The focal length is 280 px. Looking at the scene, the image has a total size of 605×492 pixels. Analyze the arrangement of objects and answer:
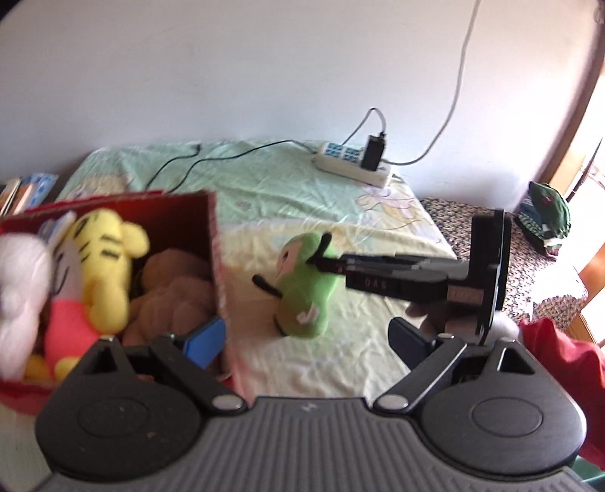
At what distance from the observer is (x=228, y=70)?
48.7 cm

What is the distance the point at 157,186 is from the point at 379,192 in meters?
0.435

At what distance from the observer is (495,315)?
191 millimetres

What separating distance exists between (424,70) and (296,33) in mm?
342

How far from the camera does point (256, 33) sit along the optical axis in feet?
1.445

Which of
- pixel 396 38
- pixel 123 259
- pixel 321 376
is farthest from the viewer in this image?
pixel 396 38

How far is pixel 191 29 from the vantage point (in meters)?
0.393

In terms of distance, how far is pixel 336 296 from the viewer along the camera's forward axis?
14.08 inches

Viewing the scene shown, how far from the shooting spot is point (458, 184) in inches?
35.22

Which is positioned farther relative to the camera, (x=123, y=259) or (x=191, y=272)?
(x=191, y=272)

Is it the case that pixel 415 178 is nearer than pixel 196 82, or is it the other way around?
pixel 196 82

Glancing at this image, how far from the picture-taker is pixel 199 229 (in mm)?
276

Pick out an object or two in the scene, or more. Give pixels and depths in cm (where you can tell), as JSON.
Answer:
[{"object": "yellow tiger plush", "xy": [101, 260], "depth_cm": 16.6}, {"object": "white plush", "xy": [19, 302]}, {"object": "bed sheet", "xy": [359, 340], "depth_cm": 31.7}, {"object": "green plush toy", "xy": [302, 298], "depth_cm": 27.2}, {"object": "loose black cable", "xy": [205, 159]}, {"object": "white power strip", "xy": [351, 166], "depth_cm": 55.9}]

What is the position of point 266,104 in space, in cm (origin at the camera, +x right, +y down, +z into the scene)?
(-10.4, -33.2, 57.0)

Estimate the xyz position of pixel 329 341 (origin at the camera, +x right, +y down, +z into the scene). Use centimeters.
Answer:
(2.0, 10.4, 31.0)

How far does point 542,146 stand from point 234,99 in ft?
3.928

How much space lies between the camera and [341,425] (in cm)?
5.2

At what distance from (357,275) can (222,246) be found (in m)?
0.225
